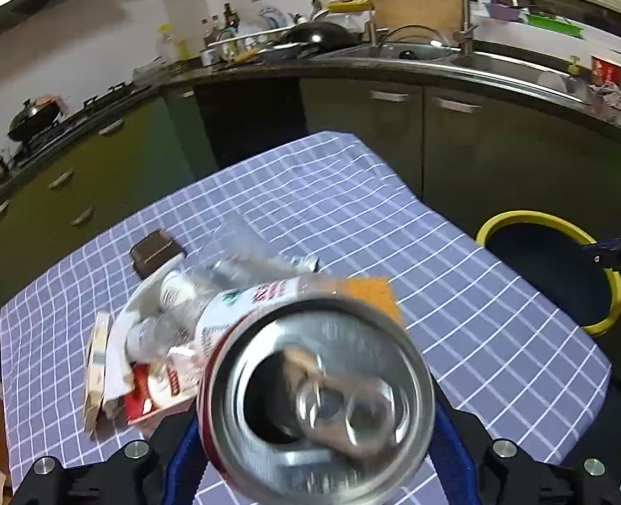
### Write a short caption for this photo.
Gripper sorting rubbish in a kitchen

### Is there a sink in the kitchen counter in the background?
Yes, there is a sink set into the counter.

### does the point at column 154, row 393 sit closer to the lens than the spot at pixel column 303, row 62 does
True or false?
true

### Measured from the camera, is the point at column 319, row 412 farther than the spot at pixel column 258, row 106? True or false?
false

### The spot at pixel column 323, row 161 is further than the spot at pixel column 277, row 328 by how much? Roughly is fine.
44 cm

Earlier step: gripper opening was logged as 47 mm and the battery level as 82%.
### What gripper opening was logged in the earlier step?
47 mm

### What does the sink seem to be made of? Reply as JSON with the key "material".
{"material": "metal"}

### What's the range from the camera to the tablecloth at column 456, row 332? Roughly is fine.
27 cm

